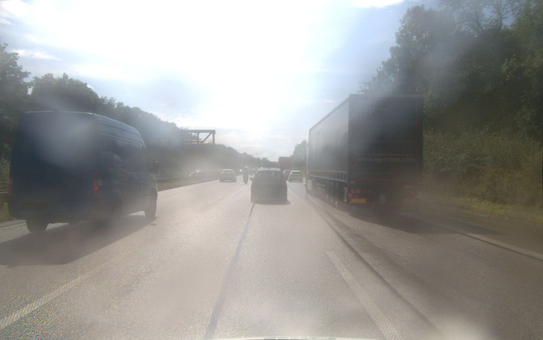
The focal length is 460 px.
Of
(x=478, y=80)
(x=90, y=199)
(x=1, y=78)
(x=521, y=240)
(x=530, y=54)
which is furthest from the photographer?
(x=1, y=78)

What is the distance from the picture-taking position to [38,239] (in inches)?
374

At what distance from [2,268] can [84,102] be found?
78.5 meters

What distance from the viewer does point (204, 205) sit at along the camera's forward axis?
63.2 feet

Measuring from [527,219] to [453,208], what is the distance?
12.3 feet

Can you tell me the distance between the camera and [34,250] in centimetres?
851

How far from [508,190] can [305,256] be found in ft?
56.1

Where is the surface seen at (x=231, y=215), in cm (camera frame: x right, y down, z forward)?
(-147, 152, 1513)

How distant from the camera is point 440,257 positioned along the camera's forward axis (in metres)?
8.04

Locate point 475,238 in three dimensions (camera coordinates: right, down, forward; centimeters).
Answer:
(457, 156, 1047)

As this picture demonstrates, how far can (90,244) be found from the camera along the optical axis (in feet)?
30.0

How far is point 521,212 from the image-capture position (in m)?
16.2

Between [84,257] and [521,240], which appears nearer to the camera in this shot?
[84,257]

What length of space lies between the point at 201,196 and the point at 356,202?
12348 mm

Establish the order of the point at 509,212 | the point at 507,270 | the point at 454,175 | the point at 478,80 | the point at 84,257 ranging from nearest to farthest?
the point at 507,270
the point at 84,257
the point at 509,212
the point at 454,175
the point at 478,80

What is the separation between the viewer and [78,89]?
79261 millimetres

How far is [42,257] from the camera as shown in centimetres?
787

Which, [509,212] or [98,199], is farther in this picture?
[509,212]

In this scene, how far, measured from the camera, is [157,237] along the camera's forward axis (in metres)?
10.1

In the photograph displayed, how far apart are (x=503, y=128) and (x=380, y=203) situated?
47.9ft

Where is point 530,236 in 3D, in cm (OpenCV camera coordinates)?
(622, 161, 1115)

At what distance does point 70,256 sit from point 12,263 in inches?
39.1

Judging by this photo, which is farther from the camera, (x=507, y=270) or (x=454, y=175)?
(x=454, y=175)
